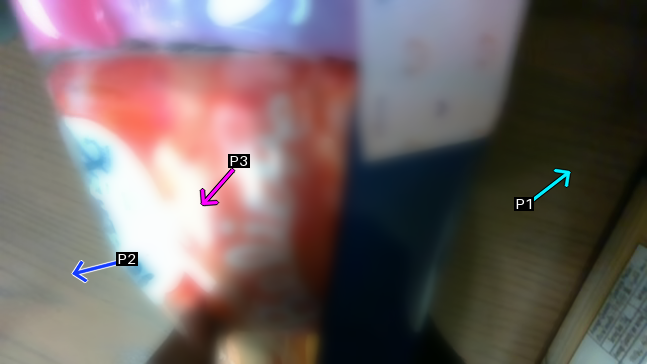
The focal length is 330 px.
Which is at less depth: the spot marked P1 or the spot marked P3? The spot marked P3
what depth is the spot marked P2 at About 167 mm
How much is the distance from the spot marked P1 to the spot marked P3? About 103 mm
